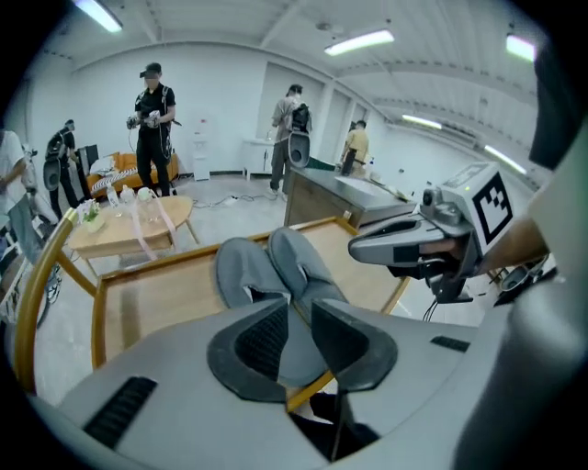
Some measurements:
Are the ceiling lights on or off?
On
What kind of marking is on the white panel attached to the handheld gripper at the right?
a black and white square code
Which sits closer to the camera, the slippers at <276, 262> or pixel <233, 120>, in this frame?
the slippers at <276, 262>
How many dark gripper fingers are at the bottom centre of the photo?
two fingers
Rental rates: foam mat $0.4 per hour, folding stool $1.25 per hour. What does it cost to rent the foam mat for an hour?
$0.4 per hour
